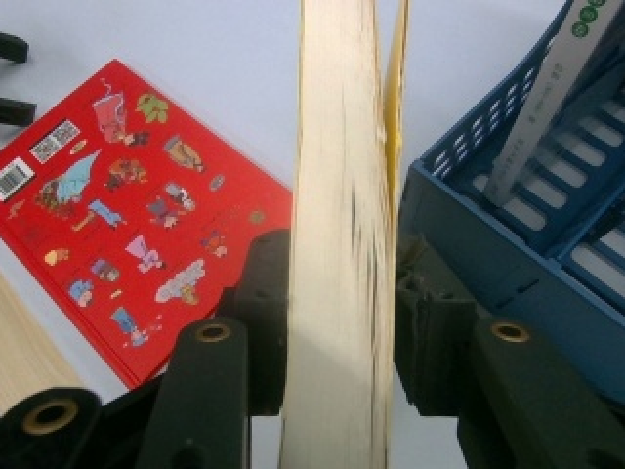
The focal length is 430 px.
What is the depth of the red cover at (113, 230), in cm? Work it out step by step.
Actual size ≈ 17.3 cm
Edges: (46, 289), (219, 139)
Size in pixels = √((219 - 46)² + (289 - 139)²) = 229 px
Distance = focal length × actual size / size in pixels = 430 × 17.3 / 229 = 32.5 cm
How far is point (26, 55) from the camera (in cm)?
41.3
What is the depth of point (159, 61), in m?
0.398
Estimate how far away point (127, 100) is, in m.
0.370
